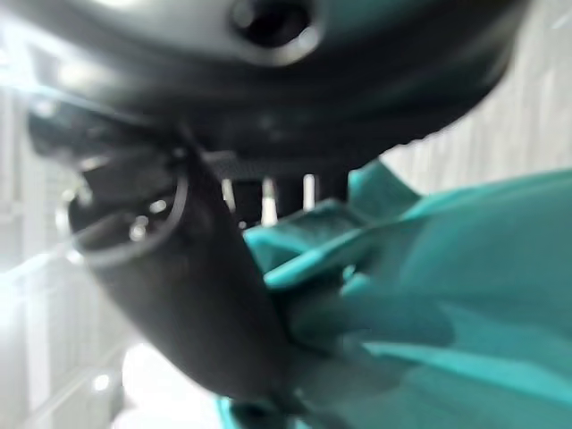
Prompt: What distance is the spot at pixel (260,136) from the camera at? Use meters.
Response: 0.060m

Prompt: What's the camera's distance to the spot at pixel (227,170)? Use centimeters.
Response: 7.0cm

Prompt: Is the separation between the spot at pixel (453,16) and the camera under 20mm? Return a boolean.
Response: false

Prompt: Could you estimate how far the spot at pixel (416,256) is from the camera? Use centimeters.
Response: 8.8cm

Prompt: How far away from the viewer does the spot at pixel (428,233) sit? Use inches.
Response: 3.5in

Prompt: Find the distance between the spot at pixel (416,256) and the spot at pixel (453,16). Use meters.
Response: 0.065m

